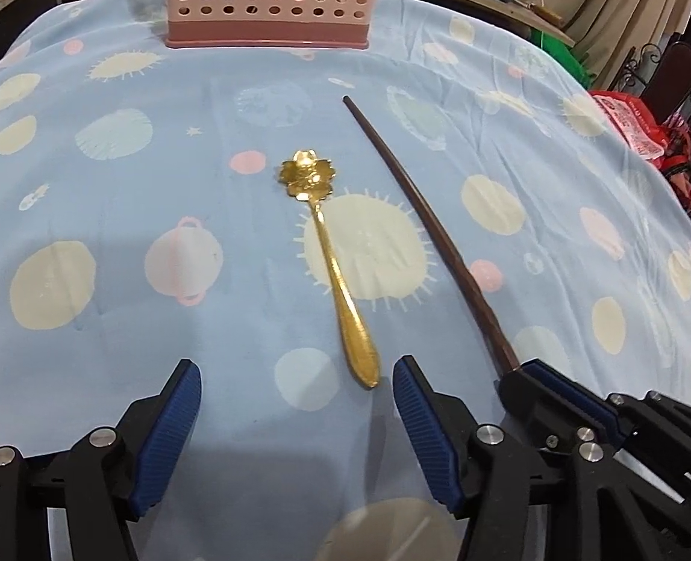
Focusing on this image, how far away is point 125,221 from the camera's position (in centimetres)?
14.9

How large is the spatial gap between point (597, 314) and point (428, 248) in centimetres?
12.0

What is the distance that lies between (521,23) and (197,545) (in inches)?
42.24

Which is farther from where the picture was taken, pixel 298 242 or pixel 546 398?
pixel 298 242

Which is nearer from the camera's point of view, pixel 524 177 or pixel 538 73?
pixel 524 177

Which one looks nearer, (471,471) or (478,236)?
(471,471)

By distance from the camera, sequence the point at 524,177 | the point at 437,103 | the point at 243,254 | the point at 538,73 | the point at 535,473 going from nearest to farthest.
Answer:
1. the point at 535,473
2. the point at 243,254
3. the point at 524,177
4. the point at 437,103
5. the point at 538,73

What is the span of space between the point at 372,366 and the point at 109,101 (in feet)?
0.76

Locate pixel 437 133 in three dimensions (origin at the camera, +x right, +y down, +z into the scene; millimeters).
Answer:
(67, -101, 240)

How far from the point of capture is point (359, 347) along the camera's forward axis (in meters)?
0.14

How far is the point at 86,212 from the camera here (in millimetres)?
146

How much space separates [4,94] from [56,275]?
22.1cm

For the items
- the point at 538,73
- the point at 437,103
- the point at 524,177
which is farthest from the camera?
the point at 538,73

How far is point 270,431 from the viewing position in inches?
4.75

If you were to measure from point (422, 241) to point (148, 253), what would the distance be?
130 mm

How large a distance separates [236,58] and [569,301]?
28.6 cm

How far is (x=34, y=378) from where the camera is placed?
0.336 ft

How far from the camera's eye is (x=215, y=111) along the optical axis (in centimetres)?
20.3

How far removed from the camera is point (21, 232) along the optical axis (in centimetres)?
13.0

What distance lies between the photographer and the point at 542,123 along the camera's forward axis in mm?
288

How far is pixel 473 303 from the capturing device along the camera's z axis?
0.559 feet

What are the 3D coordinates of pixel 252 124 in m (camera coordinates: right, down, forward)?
(-0.054, -0.094, 0.203)

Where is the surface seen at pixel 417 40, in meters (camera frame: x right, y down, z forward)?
(0.085, -0.252, 0.331)
